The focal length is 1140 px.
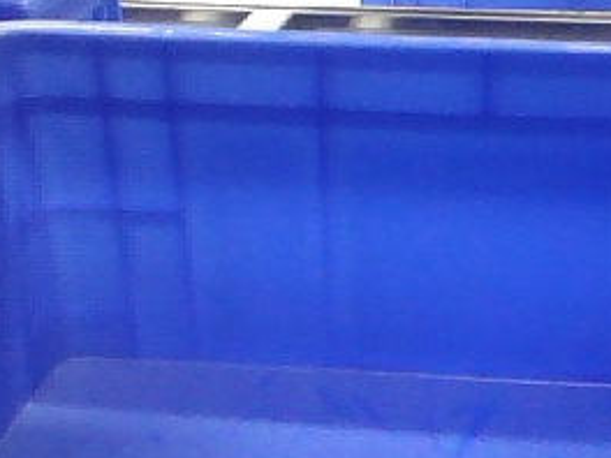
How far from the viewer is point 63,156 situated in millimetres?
514

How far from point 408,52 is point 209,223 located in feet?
0.391

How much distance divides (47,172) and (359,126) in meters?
0.140

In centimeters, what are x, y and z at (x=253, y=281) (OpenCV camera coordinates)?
(-2.3, 2.4, 52.2)

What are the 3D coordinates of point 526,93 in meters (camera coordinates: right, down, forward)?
(0.090, -0.056, 0.464)

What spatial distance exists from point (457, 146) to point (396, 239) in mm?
51

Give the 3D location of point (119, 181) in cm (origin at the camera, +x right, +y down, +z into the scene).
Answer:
(-8.1, -2.0, 51.4)

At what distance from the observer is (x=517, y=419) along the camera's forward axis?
0.492 meters

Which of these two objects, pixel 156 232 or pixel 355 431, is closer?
pixel 355 431

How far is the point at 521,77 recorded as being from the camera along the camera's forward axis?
18.18 inches

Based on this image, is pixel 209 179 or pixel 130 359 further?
pixel 130 359

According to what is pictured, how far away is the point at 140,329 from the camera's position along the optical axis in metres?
0.543

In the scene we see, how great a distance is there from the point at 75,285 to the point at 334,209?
0.129 meters

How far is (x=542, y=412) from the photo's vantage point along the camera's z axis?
49.4 centimetres

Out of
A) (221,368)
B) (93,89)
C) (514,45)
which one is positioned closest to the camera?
(514,45)

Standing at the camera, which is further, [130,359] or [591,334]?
[130,359]

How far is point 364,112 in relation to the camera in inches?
18.90

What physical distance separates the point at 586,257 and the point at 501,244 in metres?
0.038

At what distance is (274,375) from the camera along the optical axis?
53.1 cm

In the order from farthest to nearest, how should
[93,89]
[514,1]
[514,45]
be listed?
[514,1], [93,89], [514,45]

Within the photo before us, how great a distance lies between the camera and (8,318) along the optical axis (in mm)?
505

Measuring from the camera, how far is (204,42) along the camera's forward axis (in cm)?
48.2

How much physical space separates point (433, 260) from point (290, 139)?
8.2 centimetres
